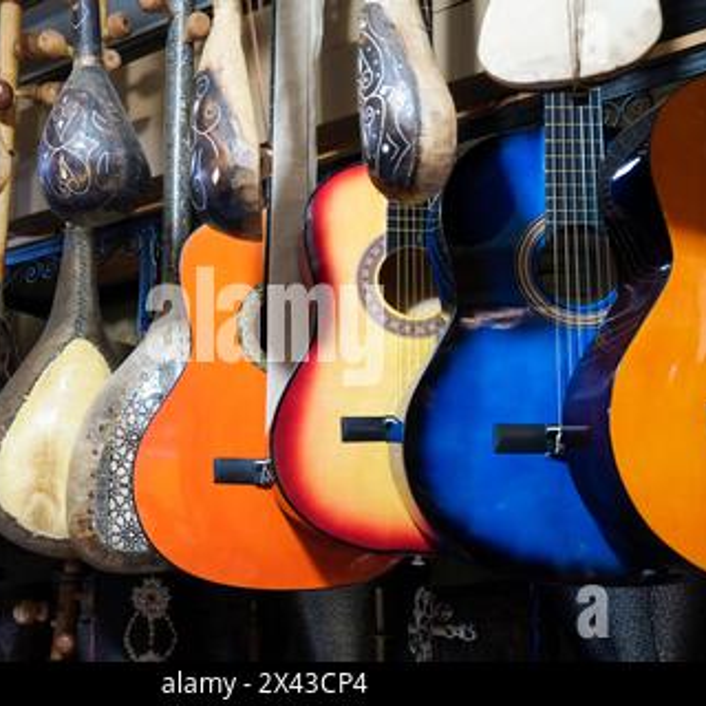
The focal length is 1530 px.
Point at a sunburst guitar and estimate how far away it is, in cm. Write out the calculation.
Pixel: (360, 369)
Endpoints: (347, 541), (365, 170)
Size in the image = sqrt((365 - 347)**2 + (541 - 170)**2) = 371 px
Real size ~ 45.0 cm
Distance from the camera = focal length * real size / size in the image = 1530 * 45.0 / 371 = 185.6 cm
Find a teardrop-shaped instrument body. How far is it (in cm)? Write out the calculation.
Pixel: (43, 413)
Endpoints: (12, 541), (87, 232)
Size in the image = sqrt((87 - 12)**2 + (541 - 232)**2) = 318 px
Real size ~ 43.7 cm
Distance from the camera = focal length * real size / size in the image = 1530 * 43.7 / 318 = 210.3 cm
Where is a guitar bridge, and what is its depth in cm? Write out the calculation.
Pixel: (537, 437)
Endpoints: (493, 440), (587, 437)
Size in the image = sqrt((587 - 493)**2 + (440 - 437)**2) = 94 px
Real size ~ 10.5 cm
Distance from the camera = focal length * real size / size in the image = 1530 * 10.5 / 94 = 170.9 cm
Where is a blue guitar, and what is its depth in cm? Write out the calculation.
Pixel: (521, 351)
Endpoints: (504, 568), (548, 95)
Size in the image = sqrt((548 - 504)**2 + (568 - 95)**2) = 475 px
Real size ~ 54.0 cm
Distance from the camera = focal length * real size / size in the image = 1530 * 54.0 / 475 = 173.9 cm
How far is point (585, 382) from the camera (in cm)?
167.9
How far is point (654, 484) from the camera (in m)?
1.612
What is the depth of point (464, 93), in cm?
214.9
